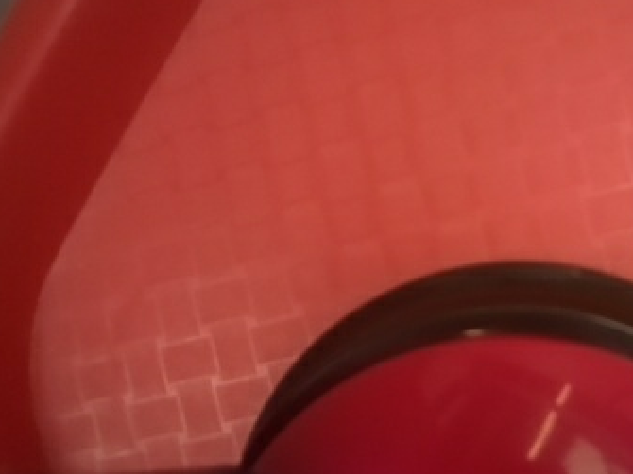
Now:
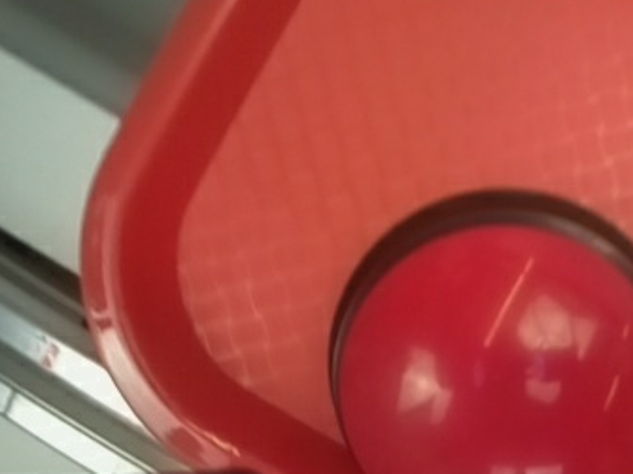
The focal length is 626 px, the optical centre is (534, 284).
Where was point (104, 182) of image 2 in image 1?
out of view
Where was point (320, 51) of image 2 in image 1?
[246, 43]
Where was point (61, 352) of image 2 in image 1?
out of view
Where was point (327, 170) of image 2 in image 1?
[249, 227]
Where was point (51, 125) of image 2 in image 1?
out of view
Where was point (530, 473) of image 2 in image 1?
out of view
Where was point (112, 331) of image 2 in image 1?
out of view
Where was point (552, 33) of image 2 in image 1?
[612, 10]
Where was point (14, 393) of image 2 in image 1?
out of view
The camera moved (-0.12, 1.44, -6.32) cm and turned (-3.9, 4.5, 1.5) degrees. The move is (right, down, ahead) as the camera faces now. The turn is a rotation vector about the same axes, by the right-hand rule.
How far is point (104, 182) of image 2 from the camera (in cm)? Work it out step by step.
In image 1: out of view, so can't triangulate
Depth by eye ≈ 13.9 cm
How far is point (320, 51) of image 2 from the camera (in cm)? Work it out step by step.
In image 1: (246, 43)
Lens distortion: too large to triangulate
Depth by eye ≈ 15.5 cm
